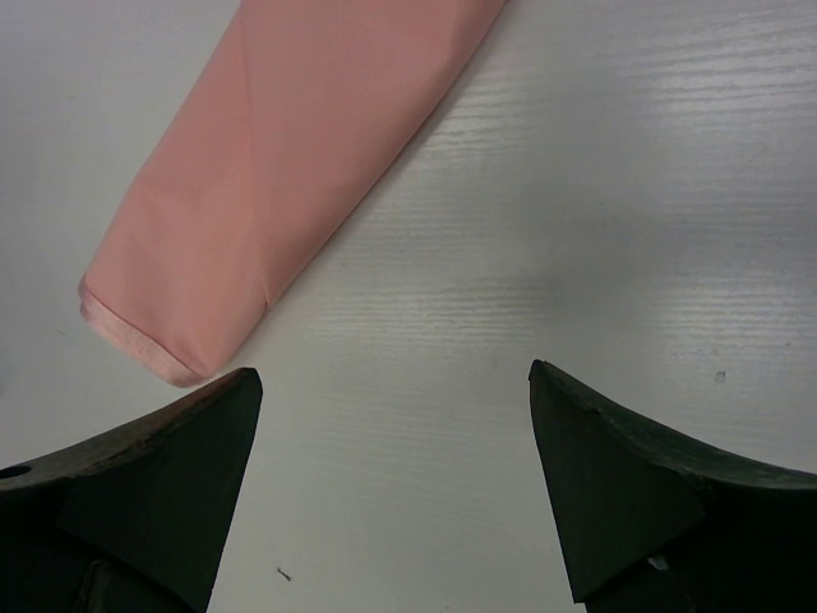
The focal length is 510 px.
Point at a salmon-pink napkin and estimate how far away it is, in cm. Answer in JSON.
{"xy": [313, 90], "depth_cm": 18.5}
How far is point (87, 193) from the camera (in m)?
0.29
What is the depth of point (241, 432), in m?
0.13
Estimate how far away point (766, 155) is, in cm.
16.6
